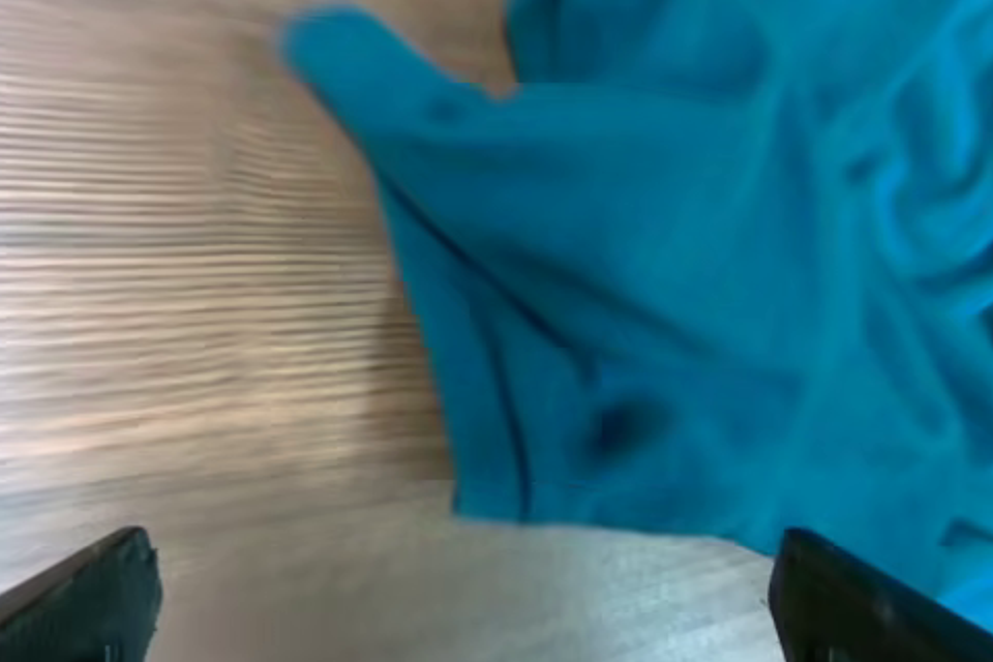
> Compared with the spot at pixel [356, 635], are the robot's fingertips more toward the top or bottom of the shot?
Top
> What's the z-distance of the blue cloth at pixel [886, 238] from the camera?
25.7cm
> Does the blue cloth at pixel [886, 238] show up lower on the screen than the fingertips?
No
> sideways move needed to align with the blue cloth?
Right: 16.1cm
